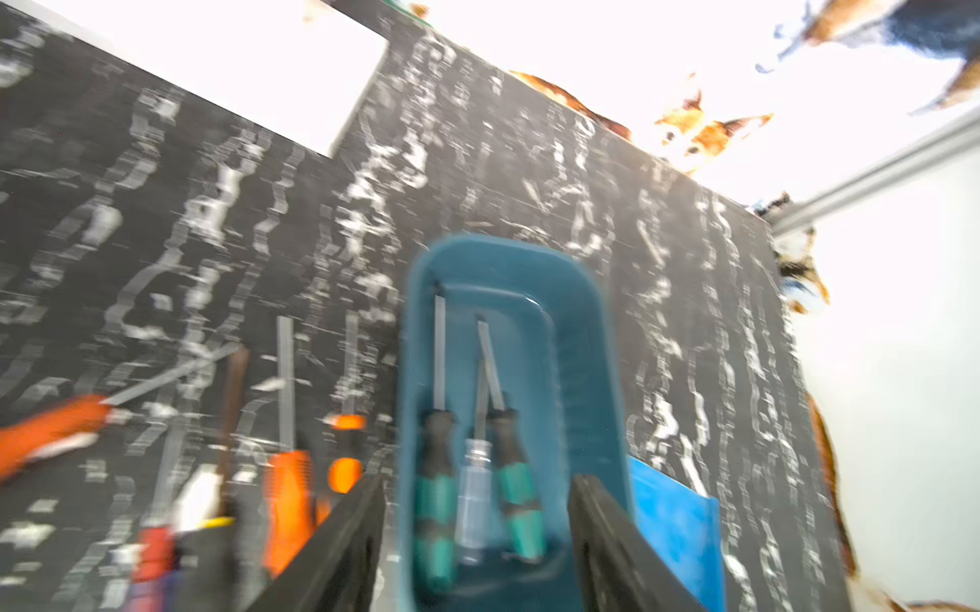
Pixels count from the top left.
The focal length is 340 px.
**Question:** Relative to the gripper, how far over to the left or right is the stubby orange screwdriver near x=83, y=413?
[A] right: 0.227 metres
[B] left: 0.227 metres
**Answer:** B

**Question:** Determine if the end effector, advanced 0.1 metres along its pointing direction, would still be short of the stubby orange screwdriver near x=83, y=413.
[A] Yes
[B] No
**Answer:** B

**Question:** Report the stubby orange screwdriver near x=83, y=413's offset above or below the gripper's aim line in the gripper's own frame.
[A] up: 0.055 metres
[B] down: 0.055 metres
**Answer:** B

